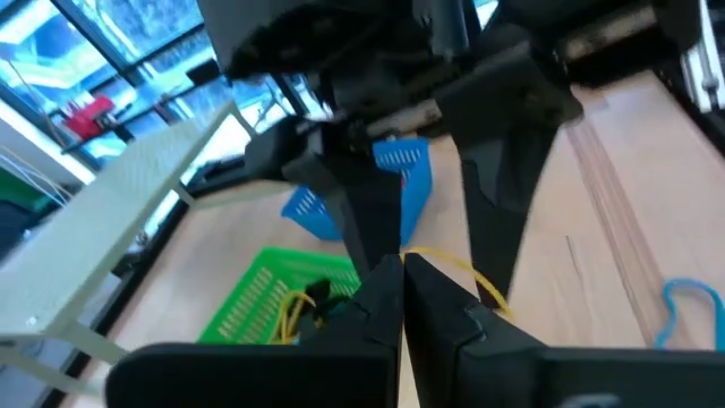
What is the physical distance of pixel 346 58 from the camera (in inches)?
5.65

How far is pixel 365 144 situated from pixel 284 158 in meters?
0.043

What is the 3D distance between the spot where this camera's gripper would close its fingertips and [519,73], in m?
0.073

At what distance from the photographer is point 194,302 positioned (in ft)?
1.579

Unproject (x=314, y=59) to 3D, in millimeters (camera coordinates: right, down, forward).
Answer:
(-19, -55, 135)

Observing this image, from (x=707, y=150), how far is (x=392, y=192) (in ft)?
0.993

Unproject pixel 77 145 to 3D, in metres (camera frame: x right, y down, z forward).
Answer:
(-1.925, -0.414, 2.423)

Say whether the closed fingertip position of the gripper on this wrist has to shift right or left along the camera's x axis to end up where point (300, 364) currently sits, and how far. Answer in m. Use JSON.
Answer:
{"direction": "left", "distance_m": 0.016}

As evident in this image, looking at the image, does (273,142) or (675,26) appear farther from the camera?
(273,142)

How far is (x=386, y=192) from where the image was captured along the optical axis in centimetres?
18.2

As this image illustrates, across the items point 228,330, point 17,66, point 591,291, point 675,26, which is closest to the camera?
point 675,26

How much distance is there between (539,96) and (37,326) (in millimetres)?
371

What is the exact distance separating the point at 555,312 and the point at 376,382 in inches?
10.99

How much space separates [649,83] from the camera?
38.7 centimetres

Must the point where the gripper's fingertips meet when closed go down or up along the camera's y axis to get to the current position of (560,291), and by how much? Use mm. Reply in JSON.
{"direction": "down", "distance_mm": 45}

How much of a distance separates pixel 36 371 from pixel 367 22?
57.2 centimetres

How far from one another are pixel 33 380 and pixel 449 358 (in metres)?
0.674

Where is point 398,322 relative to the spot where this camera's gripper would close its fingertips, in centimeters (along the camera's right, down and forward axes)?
(-0.4, 0.2, -4.3)

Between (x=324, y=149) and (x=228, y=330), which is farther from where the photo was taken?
(x=228, y=330)

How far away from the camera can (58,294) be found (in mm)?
306

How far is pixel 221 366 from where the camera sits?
0.116 ft

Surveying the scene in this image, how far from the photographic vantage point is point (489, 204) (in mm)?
131

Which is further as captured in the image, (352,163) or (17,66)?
(17,66)

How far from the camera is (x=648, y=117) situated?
1.167 ft

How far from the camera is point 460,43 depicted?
0.427ft

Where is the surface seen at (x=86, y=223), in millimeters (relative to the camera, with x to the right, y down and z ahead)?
(-312, 18, 406)

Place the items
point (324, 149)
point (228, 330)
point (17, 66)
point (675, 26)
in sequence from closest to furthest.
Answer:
1. point (675, 26)
2. point (324, 149)
3. point (228, 330)
4. point (17, 66)
